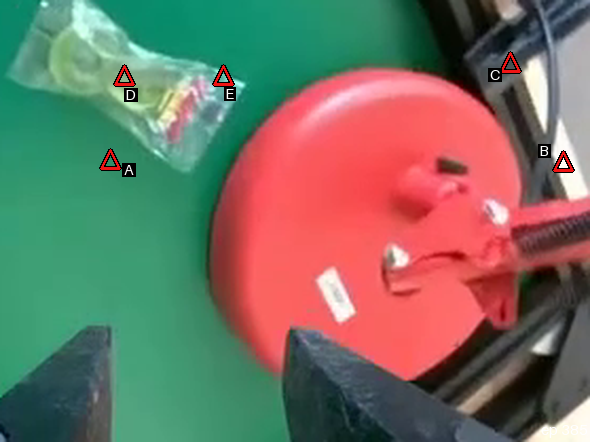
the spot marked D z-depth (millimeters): 251
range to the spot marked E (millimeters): 262
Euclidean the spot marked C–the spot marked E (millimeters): 126
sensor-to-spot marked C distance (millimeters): 312
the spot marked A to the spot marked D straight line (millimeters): 35
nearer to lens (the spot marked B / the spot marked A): spot marked A
